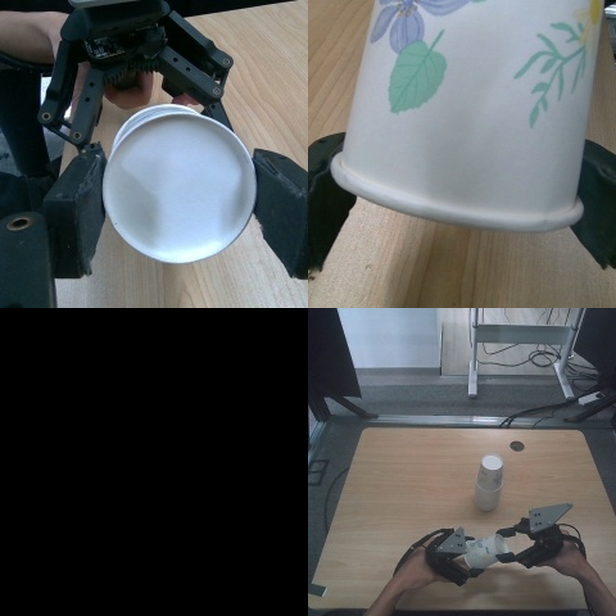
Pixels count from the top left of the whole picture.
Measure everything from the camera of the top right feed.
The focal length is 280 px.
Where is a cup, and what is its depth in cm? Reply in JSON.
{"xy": [471, 116], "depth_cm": 6.1}
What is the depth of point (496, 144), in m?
0.062
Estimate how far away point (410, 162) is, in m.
0.064
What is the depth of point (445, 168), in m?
0.063
